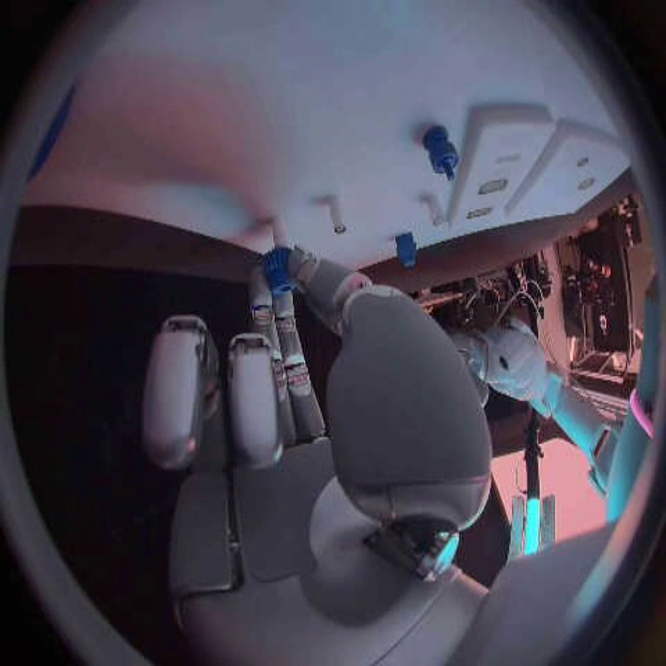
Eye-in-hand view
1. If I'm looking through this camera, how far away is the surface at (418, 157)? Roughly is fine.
0.08 m
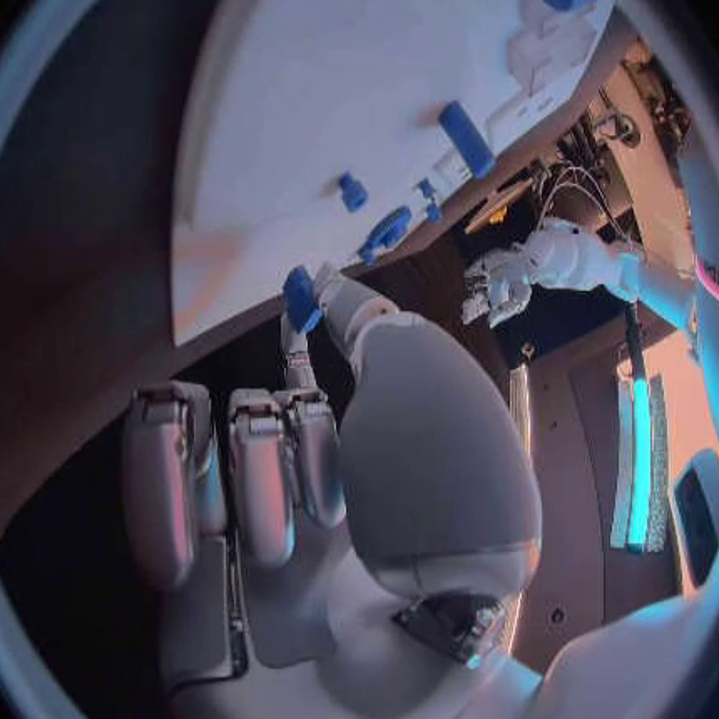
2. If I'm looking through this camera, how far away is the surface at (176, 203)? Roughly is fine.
0.06 m
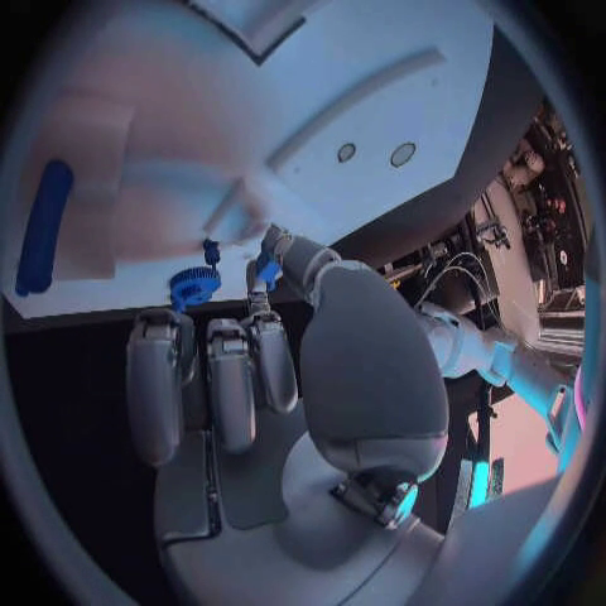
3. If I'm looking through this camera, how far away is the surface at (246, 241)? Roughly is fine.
0.15 m
